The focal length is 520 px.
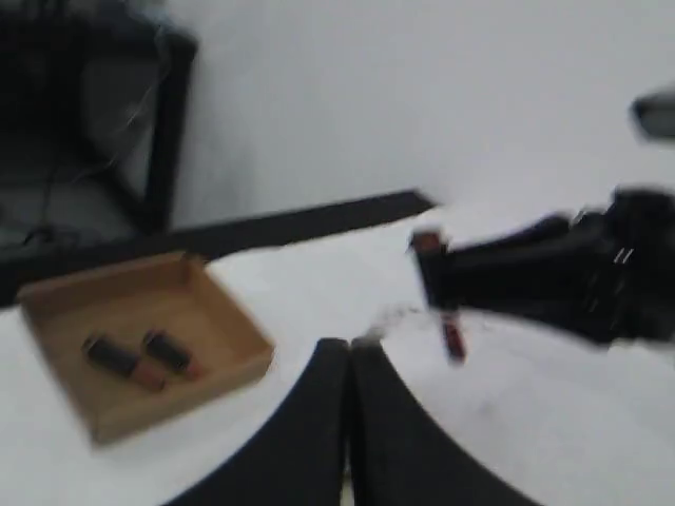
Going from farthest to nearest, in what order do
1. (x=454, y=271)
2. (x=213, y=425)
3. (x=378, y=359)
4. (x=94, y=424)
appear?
(x=213, y=425) → (x=94, y=424) → (x=454, y=271) → (x=378, y=359)

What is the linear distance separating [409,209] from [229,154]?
578 mm

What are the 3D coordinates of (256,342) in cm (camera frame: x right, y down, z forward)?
(-7.4, 10.1, 47.1)

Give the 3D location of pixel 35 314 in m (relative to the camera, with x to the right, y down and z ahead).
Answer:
(-0.259, 0.072, 0.449)

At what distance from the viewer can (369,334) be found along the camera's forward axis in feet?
1.900

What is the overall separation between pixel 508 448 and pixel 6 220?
5.326ft

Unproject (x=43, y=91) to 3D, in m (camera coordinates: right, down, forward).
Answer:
(-1.039, -0.492, 1.855)

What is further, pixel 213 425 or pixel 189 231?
pixel 189 231

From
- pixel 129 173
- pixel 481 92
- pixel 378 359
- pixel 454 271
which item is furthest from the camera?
pixel 129 173

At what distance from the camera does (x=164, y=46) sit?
1279 millimetres

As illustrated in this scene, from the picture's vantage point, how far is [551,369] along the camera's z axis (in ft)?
2.059

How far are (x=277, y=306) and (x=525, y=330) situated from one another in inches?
13.01

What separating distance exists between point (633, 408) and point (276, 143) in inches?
31.78

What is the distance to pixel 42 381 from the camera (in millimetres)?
411

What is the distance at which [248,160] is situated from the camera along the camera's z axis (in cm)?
122.4

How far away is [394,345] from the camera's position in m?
0.576

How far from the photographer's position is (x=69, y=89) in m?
1.840

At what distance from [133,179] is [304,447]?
5.529 ft

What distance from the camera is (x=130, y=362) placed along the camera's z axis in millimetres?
433

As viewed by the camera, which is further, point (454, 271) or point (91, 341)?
point (91, 341)

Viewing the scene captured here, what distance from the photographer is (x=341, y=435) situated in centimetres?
8.5

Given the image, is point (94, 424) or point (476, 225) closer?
point (94, 424)

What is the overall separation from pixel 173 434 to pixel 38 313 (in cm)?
16.3
